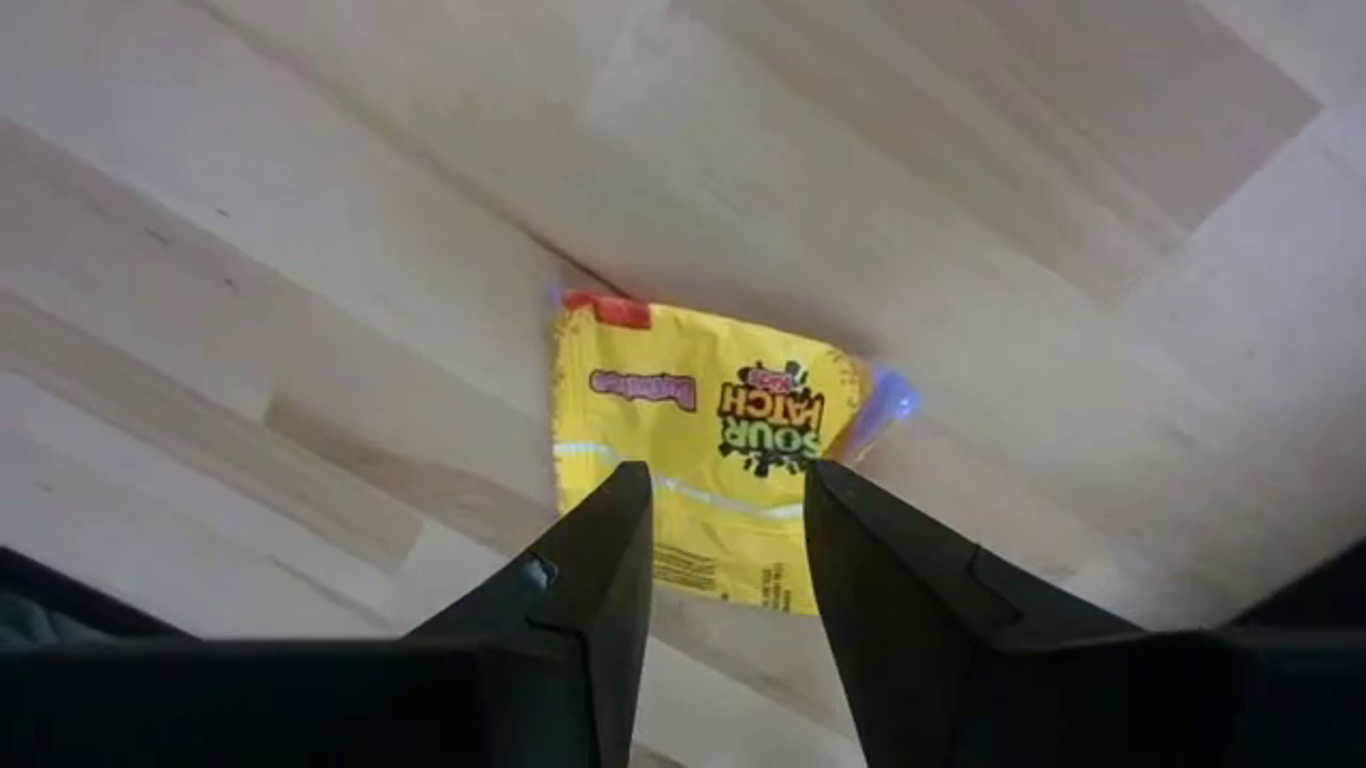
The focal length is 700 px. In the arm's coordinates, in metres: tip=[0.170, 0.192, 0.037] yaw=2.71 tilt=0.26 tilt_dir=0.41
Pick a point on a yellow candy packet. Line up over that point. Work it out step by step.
Yellow candy packet: pixel (705, 427)
Going straight down, the gripper lands at: (761, 399)
Gap right in the picture: about -0.011 m
Gap up in the picture: about -0.007 m
Picture right, in the arm's axes = (cos(yaw), sin(yaw)) = (cos(2.71), sin(2.71)) = (-0.908, 0.418)
Picture up, in the arm's axes = (-sin(yaw), cos(yaw)) = (-0.418, -0.908)
Move = gap right * picture right + gap up * picture up = -0.011 * (-0.908, 0.418) + (-0.007) * (-0.418, -0.908) = (0.013, 0.002) m
Goal = tip + move = (0.170, 0.192) + (0.013, 0.002) = (0.183, 0.194) m
Distance to move = sqrt(0.013^2 + 0.002^2) = 0.013 m
Lined up before the move (within 0.02 m)? 0.013 < 0.02, so yes
